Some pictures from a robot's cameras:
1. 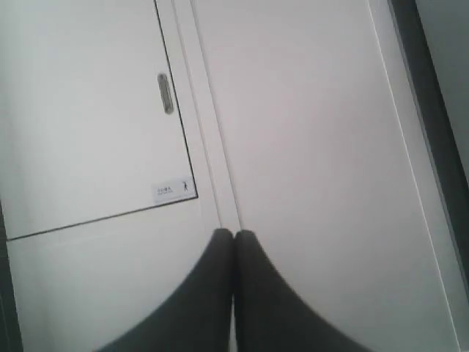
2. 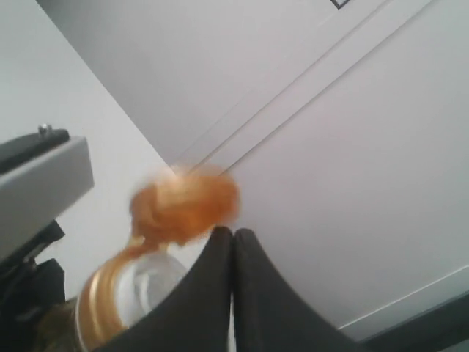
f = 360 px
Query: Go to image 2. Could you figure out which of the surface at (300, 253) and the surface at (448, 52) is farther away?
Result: The surface at (300, 253)
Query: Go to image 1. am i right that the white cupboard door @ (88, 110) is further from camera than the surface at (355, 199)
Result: Yes
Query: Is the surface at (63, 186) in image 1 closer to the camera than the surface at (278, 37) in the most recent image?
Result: No
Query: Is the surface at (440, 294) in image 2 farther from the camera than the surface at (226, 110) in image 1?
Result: No
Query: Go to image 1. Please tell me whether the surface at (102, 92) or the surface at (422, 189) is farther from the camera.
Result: The surface at (102, 92)
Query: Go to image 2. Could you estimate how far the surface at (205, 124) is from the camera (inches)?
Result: Approximately 39.7 inches
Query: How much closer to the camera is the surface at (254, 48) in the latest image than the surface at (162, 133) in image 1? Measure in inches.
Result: 12.6 inches
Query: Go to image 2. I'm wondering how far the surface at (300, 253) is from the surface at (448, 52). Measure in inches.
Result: Approximately 23.7 inches
